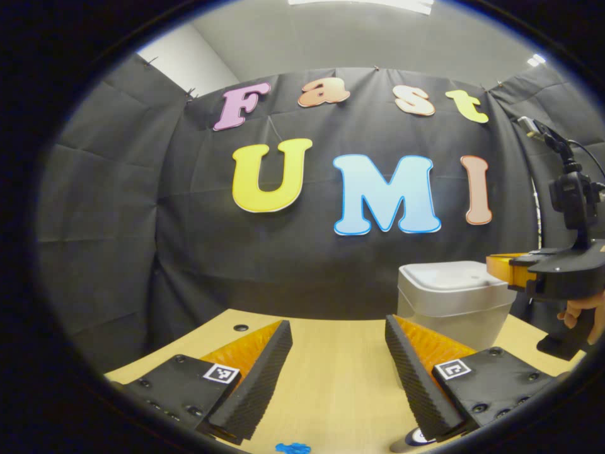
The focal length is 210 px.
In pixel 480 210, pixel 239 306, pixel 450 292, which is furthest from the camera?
pixel 239 306

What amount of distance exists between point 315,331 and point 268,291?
0.286 metres

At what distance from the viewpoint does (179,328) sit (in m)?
0.935

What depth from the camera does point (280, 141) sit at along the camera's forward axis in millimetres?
861

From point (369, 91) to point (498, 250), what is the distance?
1145 millimetres

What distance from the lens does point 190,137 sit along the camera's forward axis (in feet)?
2.996

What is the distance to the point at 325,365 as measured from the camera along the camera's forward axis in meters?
0.451

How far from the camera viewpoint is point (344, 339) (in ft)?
1.948

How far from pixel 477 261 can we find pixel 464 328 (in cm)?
65.0

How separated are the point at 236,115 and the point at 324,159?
59.0 centimetres

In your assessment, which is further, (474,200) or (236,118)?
(236,118)

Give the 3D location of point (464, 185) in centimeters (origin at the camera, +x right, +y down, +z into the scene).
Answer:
(70.7, -22.4, 66.3)

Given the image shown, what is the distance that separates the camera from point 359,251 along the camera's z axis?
74.4 cm

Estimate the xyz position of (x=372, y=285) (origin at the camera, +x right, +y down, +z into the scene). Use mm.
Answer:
(268, 263, 724)

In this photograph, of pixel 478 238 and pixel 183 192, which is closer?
pixel 478 238

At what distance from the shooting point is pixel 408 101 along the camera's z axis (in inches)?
30.06

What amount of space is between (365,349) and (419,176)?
2.545 ft

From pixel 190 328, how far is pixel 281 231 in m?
0.902

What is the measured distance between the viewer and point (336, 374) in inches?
15.80

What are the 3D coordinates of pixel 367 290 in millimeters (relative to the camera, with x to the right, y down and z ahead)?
(249, 285, 729)

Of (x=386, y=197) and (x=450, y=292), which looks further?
(x=386, y=197)

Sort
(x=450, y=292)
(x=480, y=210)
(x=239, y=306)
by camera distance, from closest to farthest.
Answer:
(x=450, y=292), (x=480, y=210), (x=239, y=306)

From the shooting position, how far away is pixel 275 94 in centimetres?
86.8
